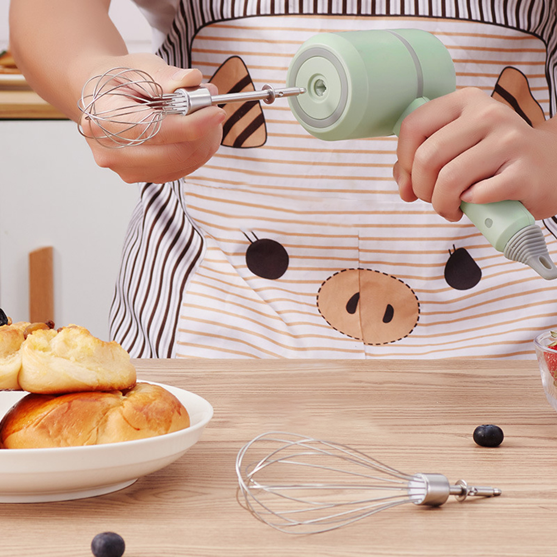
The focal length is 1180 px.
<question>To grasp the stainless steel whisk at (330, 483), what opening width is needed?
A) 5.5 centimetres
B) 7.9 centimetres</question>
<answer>A) 5.5 centimetres</answer>
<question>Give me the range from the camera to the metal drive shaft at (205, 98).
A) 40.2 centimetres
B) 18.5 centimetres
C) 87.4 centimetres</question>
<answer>C) 87.4 centimetres</answer>
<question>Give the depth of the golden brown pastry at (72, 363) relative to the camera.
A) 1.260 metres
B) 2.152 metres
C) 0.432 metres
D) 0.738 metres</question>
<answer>D) 0.738 metres</answer>
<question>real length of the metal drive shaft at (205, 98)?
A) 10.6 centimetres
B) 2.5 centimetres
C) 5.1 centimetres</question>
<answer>A) 10.6 centimetres</answer>
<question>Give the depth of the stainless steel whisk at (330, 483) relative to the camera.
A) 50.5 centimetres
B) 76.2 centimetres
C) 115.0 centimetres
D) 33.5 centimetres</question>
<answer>B) 76.2 centimetres</answer>
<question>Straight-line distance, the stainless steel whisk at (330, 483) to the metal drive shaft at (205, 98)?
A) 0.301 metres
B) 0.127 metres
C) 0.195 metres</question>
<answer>A) 0.301 metres</answer>
